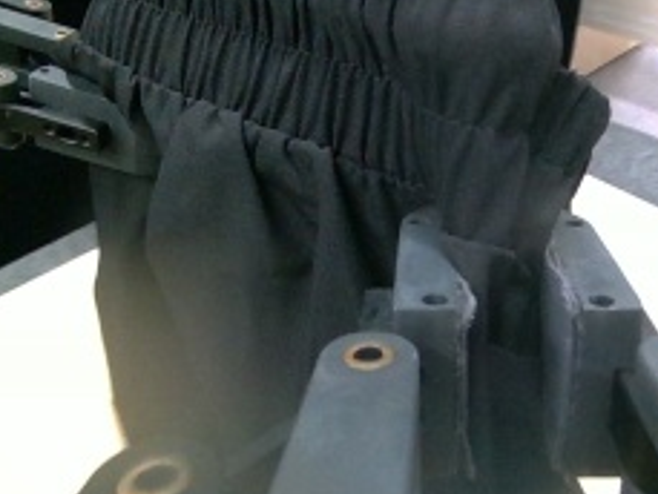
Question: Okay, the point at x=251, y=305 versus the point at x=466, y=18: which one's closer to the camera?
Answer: It looks like the point at x=466, y=18 is nearer.

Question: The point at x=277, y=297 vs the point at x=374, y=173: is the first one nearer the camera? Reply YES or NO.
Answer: NO

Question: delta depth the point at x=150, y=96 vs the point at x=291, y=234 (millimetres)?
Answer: The gap is 27 mm.

